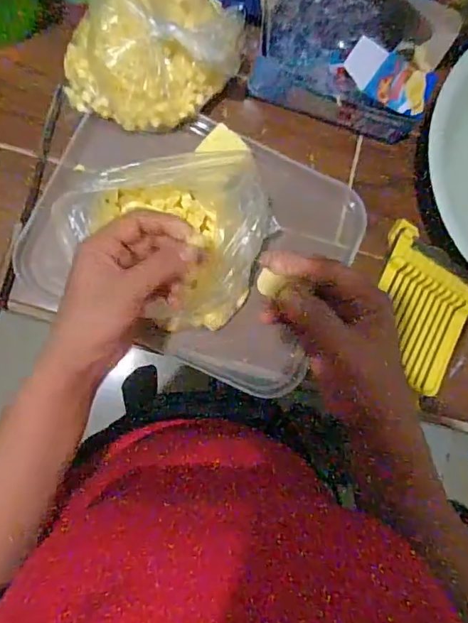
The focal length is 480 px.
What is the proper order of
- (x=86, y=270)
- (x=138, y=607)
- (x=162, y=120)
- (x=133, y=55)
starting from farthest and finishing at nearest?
1. (x=162, y=120)
2. (x=133, y=55)
3. (x=138, y=607)
4. (x=86, y=270)

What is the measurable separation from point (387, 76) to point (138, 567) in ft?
1.61

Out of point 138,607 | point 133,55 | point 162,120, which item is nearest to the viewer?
point 138,607

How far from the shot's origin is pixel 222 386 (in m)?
0.49

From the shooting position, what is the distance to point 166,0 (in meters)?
0.46

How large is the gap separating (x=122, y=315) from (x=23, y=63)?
0.38m

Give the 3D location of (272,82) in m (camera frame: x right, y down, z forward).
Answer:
(0.039, -0.231, 0.480)

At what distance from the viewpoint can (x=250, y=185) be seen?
433 millimetres

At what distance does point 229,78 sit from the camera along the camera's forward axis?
20.08 inches

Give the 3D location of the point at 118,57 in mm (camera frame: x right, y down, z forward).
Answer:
(-105, -231, 436)

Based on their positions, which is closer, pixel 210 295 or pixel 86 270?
pixel 86 270

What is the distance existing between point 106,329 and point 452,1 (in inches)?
16.74

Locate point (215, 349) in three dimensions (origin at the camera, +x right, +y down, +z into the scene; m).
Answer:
(-0.019, 0.039, 0.504)

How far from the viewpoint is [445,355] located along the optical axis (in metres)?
0.51

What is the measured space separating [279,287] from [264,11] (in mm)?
300

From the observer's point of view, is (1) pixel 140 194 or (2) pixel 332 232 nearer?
(1) pixel 140 194

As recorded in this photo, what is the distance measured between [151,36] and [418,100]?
0.27m

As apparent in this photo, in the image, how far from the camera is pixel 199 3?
0.48 metres

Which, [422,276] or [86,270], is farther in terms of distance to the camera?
[422,276]

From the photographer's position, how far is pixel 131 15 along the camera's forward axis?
432 mm

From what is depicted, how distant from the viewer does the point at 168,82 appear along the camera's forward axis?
46.9cm

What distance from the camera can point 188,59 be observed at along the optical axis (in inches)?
18.19

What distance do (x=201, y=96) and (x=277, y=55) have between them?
0.273 ft
